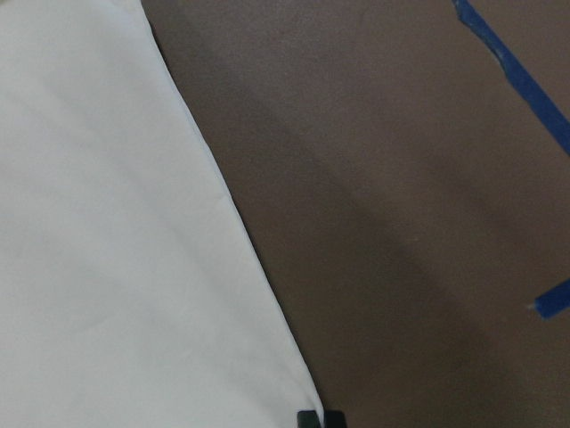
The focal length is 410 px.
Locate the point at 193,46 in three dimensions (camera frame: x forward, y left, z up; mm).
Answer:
(245, 55, 98)

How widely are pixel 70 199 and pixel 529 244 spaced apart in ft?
0.81

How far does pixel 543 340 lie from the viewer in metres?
0.19

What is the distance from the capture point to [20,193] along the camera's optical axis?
246mm

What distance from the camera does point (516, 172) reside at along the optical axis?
201 millimetres

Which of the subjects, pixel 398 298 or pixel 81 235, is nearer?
pixel 398 298

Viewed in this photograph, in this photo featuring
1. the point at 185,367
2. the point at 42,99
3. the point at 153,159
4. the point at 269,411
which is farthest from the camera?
the point at 42,99

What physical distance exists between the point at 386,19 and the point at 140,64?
0.14m

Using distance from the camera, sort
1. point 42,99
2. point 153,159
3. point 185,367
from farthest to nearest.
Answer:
point 42,99
point 153,159
point 185,367

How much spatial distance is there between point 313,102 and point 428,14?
7.7 cm

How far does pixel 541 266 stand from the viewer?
0.19 m

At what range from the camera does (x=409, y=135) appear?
0.699 feet

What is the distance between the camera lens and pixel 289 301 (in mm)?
210

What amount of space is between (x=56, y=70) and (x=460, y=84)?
0.782 feet

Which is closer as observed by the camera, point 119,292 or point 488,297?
point 488,297

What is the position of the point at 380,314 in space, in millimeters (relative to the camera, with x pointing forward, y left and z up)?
(201, -46, -50)

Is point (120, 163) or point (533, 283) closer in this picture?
point (533, 283)

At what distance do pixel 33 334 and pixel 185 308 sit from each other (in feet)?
0.30

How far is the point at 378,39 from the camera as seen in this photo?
22.4cm

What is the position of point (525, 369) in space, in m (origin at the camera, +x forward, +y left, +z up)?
(0.186, -0.108, -0.071)

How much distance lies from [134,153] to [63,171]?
4.6 centimetres

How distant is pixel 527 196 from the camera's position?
0.20 metres

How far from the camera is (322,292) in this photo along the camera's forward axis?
0.21m
